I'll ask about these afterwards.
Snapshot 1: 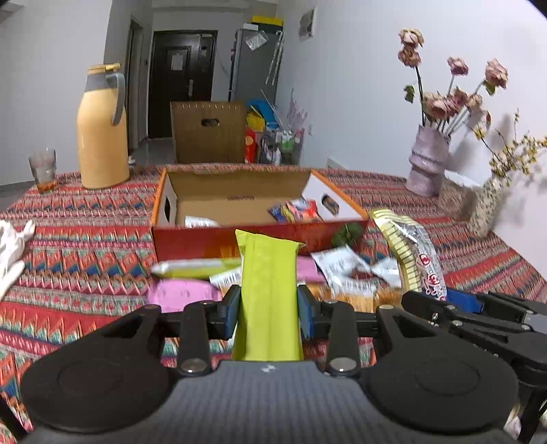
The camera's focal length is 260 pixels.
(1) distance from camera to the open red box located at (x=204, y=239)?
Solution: 32 cm
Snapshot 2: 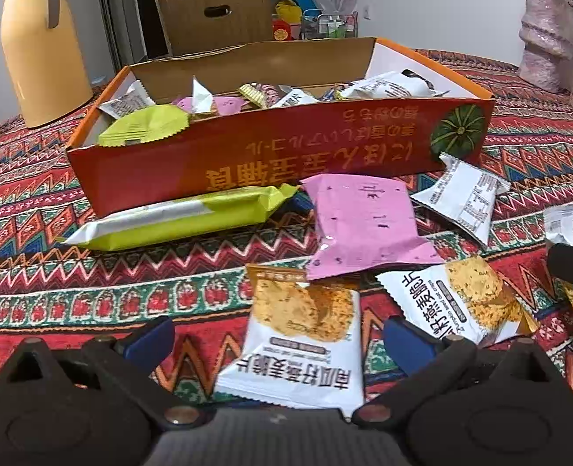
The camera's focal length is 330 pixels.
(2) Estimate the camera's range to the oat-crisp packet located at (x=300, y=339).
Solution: 14 cm
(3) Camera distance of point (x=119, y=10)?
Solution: 282 cm
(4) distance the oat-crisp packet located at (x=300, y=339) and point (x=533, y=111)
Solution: 52 cm
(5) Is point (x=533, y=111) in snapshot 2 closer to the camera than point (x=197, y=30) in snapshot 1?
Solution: yes
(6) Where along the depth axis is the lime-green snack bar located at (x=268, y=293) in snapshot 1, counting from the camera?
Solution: 15 cm
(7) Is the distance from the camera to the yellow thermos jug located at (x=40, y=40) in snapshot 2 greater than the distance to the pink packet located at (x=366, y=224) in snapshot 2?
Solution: yes
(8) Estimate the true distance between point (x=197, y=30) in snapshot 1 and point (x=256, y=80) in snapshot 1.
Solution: 220 cm
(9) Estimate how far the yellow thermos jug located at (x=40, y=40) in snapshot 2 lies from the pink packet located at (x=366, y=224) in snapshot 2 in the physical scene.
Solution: 53 cm
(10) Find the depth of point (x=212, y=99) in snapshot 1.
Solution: 427 cm
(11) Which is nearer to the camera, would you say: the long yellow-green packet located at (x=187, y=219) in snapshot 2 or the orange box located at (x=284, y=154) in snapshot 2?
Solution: the long yellow-green packet
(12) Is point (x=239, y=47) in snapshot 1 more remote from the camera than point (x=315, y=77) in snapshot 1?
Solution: yes
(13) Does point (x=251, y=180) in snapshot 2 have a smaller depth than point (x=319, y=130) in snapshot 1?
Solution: yes
